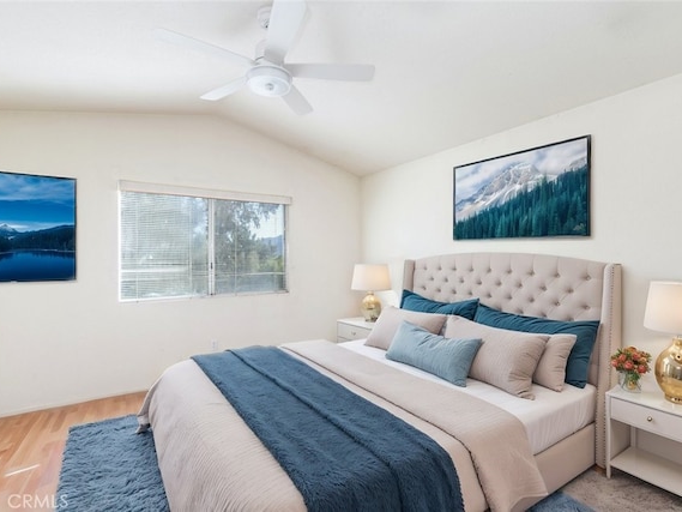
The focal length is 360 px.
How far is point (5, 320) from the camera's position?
2.87 metres

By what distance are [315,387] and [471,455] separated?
0.87 m

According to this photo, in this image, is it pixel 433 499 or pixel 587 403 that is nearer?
pixel 433 499

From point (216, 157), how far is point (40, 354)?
2402 millimetres

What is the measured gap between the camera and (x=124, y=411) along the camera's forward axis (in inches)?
117

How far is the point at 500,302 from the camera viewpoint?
2.98m

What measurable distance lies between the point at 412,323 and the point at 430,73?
1.84 m

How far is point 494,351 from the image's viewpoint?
2.32 metres

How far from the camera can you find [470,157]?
3.35 metres

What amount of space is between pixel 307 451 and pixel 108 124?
3.38 meters

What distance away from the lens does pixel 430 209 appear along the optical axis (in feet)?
12.3

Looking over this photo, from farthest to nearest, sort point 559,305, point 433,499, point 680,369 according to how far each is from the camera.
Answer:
point 559,305 > point 680,369 > point 433,499

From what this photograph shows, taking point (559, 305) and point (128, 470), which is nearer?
point (128, 470)

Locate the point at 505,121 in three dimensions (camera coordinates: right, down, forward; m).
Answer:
(1.30, -1.07, 2.94)

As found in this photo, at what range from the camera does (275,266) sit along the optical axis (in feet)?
13.9

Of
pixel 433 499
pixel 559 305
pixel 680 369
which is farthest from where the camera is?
pixel 559 305

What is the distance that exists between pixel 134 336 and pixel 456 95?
3517mm

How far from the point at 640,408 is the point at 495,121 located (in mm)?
2161

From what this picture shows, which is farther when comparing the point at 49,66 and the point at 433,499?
the point at 49,66

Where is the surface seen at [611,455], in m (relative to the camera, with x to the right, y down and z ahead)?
(1.61, 1.18, 2.22)

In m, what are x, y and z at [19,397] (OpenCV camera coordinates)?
(-2.69, 1.18, 2.92)

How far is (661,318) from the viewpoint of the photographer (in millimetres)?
1979

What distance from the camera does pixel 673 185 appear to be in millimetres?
2208
